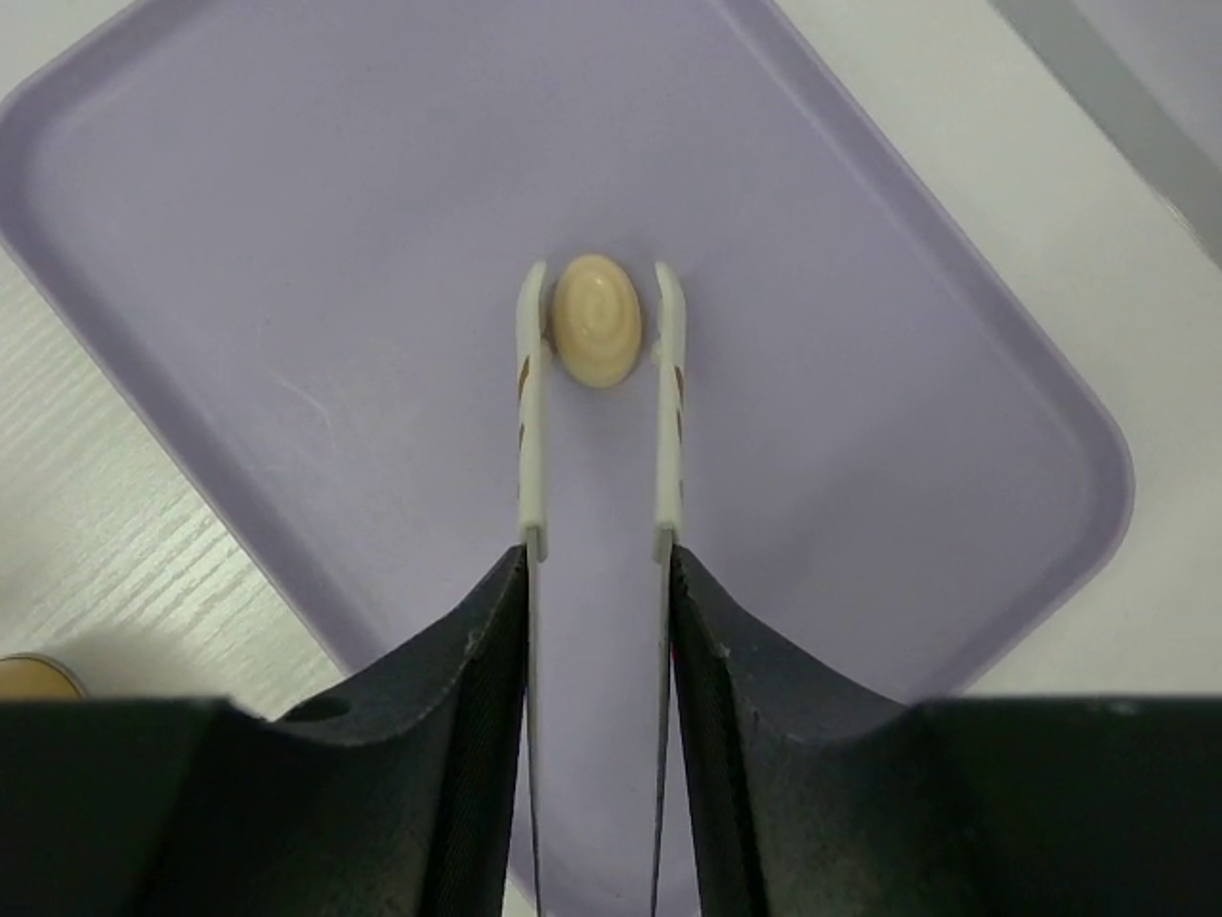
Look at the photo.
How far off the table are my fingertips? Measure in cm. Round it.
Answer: 8 cm
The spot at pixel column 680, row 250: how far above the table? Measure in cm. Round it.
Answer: 0 cm
